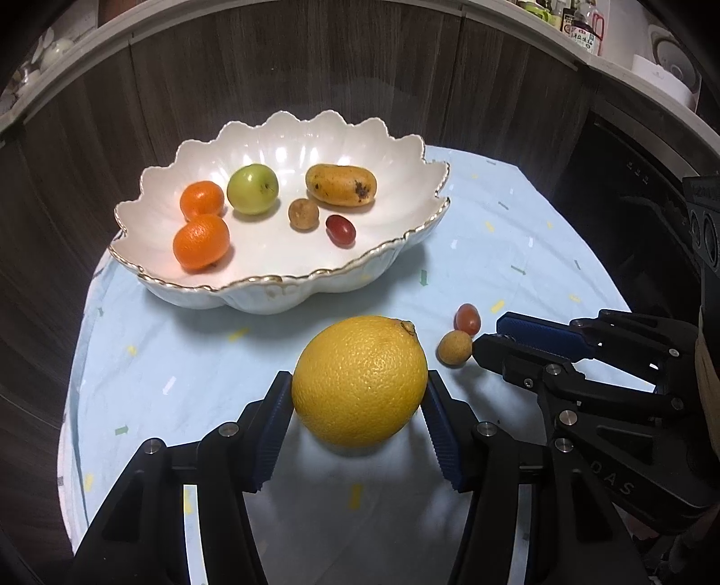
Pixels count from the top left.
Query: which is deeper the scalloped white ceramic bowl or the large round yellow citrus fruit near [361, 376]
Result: scalloped white ceramic bowl
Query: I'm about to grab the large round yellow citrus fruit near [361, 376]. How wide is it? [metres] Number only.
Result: 0.055
